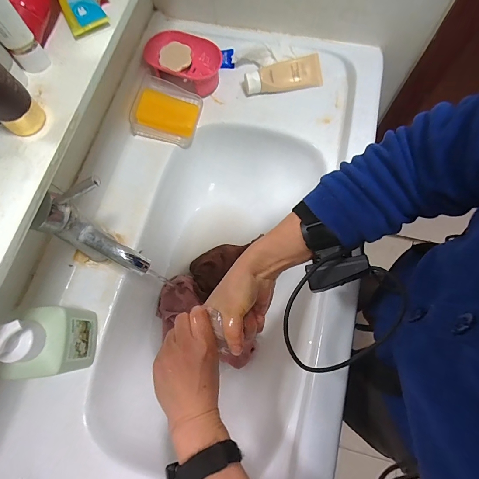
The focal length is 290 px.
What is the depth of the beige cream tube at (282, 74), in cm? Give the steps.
Edge pixels: (243, 82), (321, 69)
True size ≈ 15.7 cm
Size in pixels = √((321 − 243)² + (82 − 69)²) = 79 px
Depth = focal length × true size / size in pixels = 290 × 15.7 / 79 = 57.6 cm
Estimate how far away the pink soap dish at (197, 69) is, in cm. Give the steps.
Edge pixels: (144, 46), (218, 82)
True size ≈ 16.4 cm
Size in pixels = √((218 − 144)² + (82 − 46)²) = 82 px
Depth = focal length × true size / size in pixels = 290 × 16.4 / 82 = 58.0 cm
